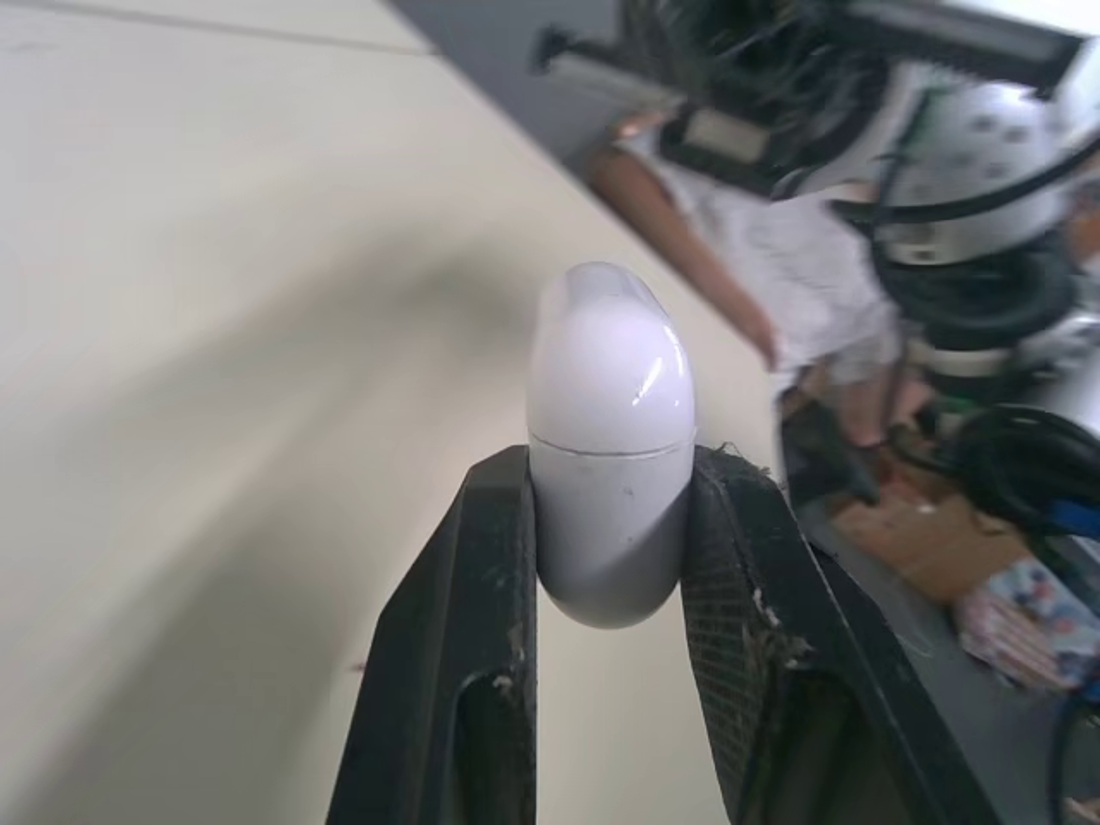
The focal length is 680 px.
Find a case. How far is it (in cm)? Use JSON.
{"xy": [611, 440], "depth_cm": 7.5}
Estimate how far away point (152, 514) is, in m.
0.156
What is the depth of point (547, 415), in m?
0.078
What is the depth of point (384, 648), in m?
0.061
